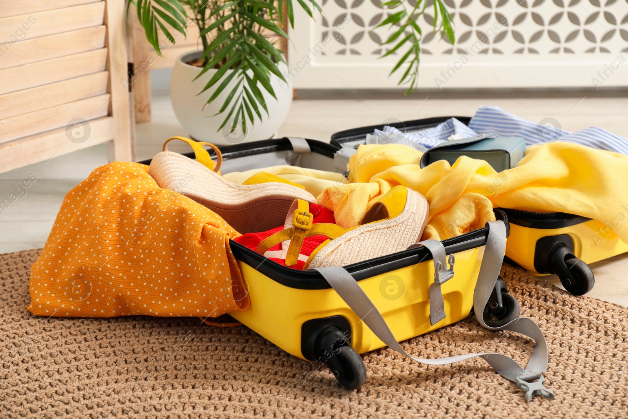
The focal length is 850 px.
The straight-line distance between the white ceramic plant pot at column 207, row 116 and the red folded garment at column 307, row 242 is 0.85 m.
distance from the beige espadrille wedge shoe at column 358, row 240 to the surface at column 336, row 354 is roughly 0.16 m
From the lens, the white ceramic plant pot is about 1.98 m away.
